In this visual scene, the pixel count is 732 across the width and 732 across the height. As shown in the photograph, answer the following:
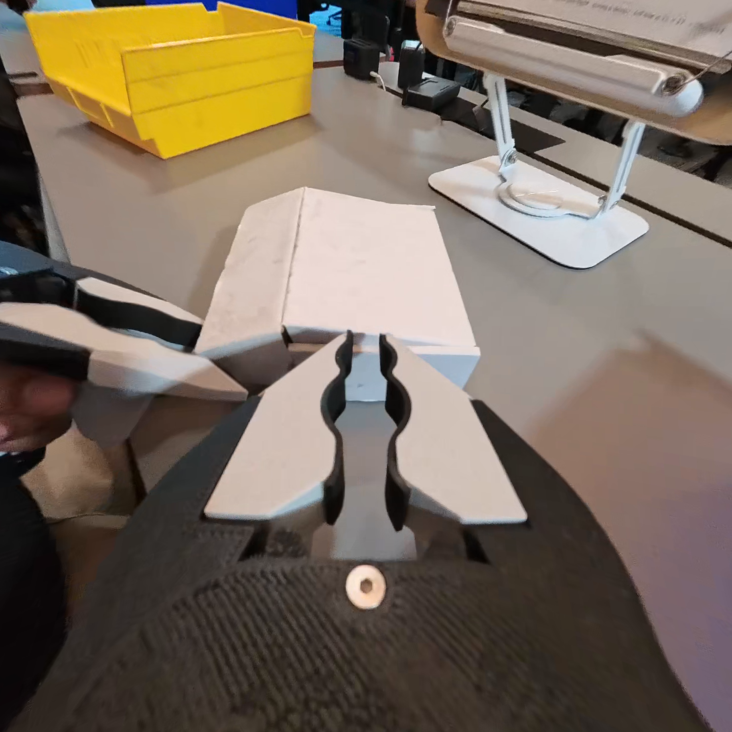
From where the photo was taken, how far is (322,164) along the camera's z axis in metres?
0.423

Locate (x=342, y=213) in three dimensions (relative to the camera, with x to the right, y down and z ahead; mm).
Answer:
(-16, -108, 229)

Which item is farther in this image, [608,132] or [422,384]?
[608,132]

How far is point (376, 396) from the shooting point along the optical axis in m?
0.204

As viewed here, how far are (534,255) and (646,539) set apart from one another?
0.257m

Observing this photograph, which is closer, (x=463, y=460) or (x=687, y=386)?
(x=463, y=460)

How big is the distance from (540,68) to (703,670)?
376 millimetres

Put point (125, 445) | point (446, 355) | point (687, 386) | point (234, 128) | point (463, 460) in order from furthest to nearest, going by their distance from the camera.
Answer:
1. point (234, 128)
2. point (687, 386)
3. point (125, 445)
4. point (446, 355)
5. point (463, 460)

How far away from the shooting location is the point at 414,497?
0.228ft

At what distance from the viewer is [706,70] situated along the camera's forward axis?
194 millimetres

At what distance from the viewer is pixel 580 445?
203 mm

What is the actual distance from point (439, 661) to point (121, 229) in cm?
40.2

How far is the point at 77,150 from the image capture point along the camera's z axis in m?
0.405

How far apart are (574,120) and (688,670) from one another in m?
2.331

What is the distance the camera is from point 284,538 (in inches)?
2.34

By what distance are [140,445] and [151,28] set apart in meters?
0.628

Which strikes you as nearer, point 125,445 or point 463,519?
point 463,519

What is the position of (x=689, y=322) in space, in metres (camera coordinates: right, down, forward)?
(0.280, -0.037, 0.277)

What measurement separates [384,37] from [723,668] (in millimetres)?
948

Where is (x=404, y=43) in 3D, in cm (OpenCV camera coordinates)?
(7.7, -63.7, 63.5)

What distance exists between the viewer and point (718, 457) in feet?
0.665

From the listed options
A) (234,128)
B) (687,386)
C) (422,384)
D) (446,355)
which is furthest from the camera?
(234,128)

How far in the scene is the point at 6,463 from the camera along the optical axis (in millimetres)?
186
